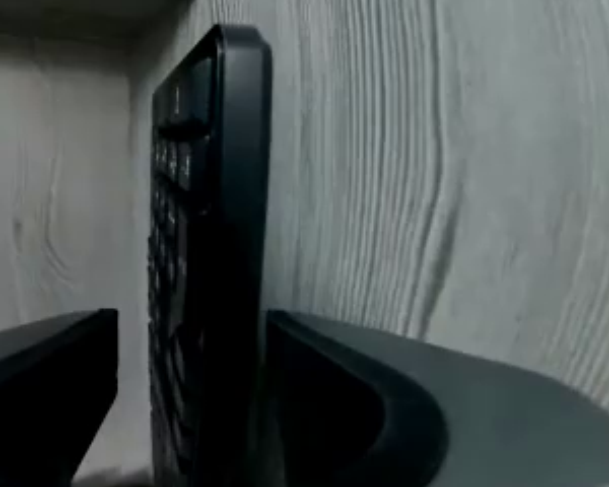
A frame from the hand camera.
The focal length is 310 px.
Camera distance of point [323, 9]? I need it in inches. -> 3.9 in
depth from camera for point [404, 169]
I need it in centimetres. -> 10.1 cm
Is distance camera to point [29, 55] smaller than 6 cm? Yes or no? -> no
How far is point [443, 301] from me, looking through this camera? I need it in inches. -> 4.1 in
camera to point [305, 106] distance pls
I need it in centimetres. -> 11.7 cm
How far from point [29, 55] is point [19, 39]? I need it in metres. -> 0.017 m
